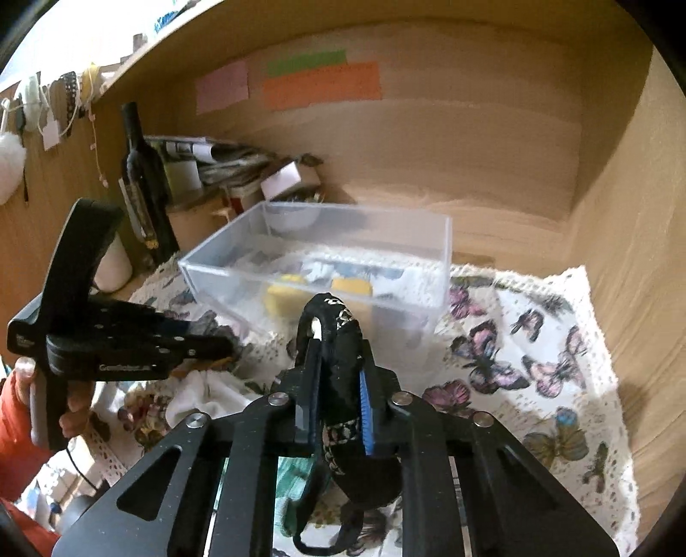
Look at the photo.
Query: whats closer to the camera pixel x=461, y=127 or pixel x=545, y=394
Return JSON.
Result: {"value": "pixel x=545, y=394"}
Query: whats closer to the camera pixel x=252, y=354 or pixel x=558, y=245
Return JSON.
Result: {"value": "pixel x=252, y=354"}
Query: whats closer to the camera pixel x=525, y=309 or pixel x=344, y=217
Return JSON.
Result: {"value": "pixel x=525, y=309"}
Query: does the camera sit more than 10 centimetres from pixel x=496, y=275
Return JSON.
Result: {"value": true}
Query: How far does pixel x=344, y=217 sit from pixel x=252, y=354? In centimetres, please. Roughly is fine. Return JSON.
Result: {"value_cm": 20}
